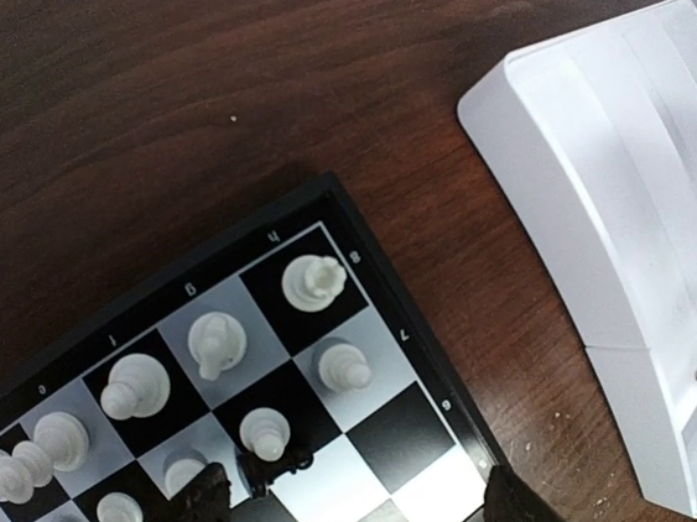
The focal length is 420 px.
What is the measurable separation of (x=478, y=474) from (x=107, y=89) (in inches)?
8.38

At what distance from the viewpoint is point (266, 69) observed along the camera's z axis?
6.20 inches

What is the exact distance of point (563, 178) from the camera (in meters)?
0.143

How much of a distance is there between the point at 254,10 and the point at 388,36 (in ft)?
0.203

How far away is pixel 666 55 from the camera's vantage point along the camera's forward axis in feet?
0.675

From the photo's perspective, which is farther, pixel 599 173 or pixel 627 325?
pixel 599 173

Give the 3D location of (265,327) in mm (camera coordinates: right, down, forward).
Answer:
(-26, 21, 130)

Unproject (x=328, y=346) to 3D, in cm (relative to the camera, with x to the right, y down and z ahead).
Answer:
(-0.6, 2.8, 13.4)

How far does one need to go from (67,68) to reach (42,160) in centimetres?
4.2

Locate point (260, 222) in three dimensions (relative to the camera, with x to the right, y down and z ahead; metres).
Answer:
(-0.028, -0.013, 0.133)

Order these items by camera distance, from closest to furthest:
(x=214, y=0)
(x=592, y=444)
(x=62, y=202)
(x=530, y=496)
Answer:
1. (x=530, y=496)
2. (x=62, y=202)
3. (x=214, y=0)
4. (x=592, y=444)

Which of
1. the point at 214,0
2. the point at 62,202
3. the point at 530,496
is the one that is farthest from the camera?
the point at 214,0

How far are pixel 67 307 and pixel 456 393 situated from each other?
0.481ft

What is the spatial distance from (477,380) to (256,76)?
0.510 feet

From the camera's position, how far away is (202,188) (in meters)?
0.146

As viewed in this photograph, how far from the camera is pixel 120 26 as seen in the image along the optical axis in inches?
5.64

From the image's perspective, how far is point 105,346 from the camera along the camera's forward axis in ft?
0.378

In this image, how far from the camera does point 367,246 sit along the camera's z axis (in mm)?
142

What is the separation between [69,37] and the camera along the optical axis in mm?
137

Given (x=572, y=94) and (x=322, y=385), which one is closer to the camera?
(x=322, y=385)

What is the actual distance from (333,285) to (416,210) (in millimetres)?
70

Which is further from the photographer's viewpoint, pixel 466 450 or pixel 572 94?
pixel 572 94

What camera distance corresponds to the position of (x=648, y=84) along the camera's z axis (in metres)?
0.224
